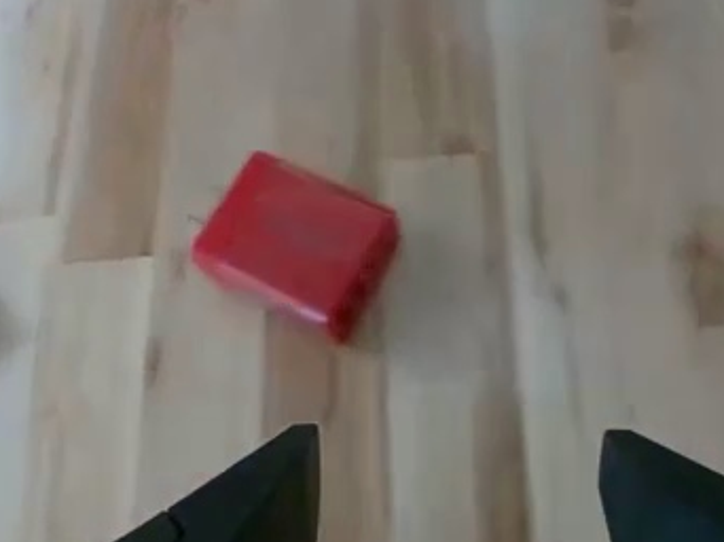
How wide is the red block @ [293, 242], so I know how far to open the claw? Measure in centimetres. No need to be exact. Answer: approx. 6 cm
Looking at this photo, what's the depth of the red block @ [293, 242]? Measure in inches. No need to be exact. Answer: approx. 9 in
